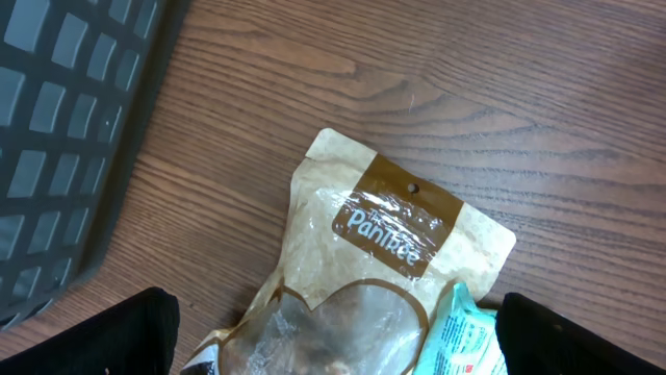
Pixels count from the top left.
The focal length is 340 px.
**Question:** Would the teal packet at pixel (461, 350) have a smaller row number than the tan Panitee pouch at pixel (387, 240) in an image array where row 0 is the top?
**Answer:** no

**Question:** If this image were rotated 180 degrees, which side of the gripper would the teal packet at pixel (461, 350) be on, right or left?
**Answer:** left

